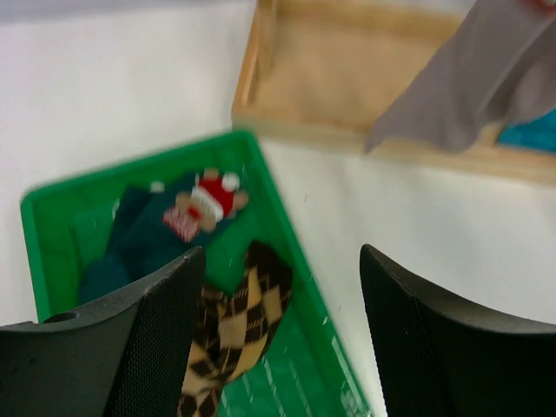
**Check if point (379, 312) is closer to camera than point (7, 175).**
yep

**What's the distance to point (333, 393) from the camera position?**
338 mm

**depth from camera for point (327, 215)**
424 mm

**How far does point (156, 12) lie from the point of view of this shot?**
522 mm

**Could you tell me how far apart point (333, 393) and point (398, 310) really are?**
287 mm

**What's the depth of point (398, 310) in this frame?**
97 mm

